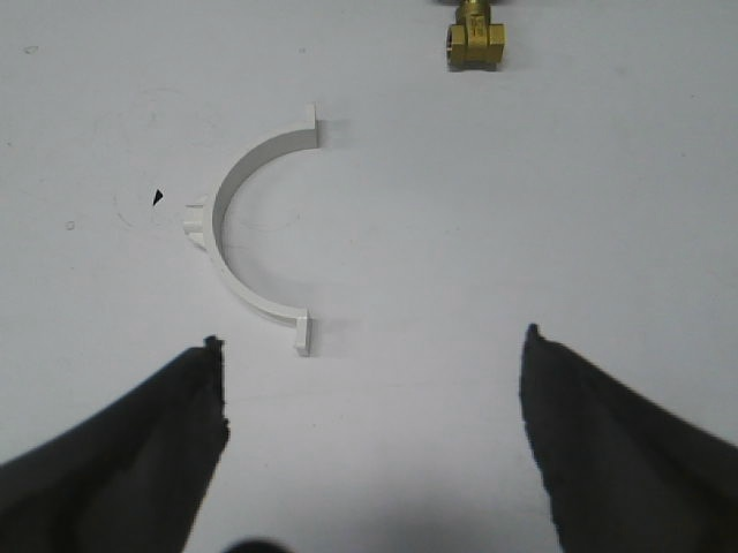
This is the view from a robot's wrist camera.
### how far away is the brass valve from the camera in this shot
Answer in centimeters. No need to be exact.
36

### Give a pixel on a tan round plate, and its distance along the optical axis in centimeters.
Not visible

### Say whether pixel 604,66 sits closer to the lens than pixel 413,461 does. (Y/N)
N

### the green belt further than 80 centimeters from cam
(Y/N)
Not visible

